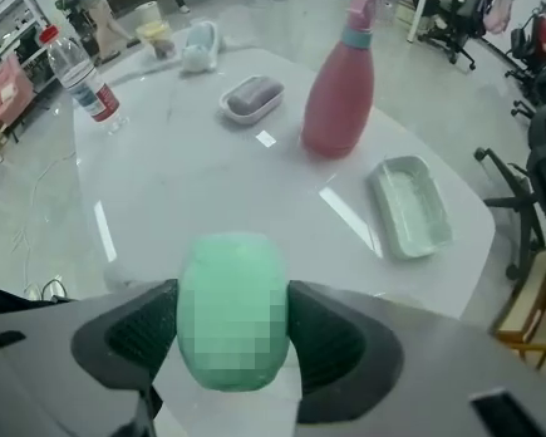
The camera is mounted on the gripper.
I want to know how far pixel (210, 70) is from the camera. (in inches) 12.7
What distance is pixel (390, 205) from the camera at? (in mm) 211
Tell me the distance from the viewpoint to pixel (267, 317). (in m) 0.082
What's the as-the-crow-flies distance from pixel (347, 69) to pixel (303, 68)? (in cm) 23.6
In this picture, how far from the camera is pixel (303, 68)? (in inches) 12.6
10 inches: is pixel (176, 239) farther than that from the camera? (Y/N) N.
